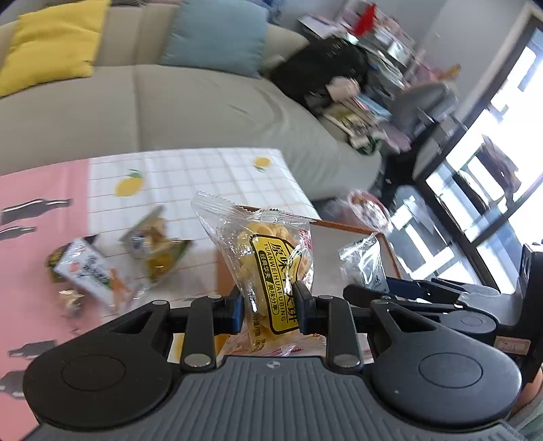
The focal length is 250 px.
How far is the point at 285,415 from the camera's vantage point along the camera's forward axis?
42 mm

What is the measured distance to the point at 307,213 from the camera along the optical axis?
0.587 metres

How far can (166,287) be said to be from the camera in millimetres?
353

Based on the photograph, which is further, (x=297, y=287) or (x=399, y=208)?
(x=399, y=208)

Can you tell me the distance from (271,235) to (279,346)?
0.064 metres

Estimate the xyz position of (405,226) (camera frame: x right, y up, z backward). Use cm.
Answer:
(102.8, 0.2, -177.3)

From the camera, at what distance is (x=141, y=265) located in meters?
0.346

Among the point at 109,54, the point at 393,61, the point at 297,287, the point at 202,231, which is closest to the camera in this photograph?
the point at 297,287

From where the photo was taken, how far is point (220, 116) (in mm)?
698

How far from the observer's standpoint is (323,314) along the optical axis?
0.333 feet

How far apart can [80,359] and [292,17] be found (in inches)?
67.13

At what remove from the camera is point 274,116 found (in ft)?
2.666

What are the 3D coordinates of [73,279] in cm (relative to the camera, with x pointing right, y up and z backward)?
(-27.4, -7.3, -26.3)

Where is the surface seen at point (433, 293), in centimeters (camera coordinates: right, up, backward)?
(15.2, -6.3, -19.9)

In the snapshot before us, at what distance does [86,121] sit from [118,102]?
138 mm

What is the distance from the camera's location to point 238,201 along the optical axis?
521mm

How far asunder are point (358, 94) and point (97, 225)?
44.99 inches

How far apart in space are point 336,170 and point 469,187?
4.342 ft

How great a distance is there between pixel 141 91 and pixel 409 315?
0.884 metres

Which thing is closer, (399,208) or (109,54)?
(109,54)

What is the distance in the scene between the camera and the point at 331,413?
0.138 ft

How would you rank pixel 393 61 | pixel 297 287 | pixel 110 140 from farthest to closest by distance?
pixel 393 61 → pixel 110 140 → pixel 297 287

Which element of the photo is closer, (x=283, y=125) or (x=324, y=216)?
(x=283, y=125)
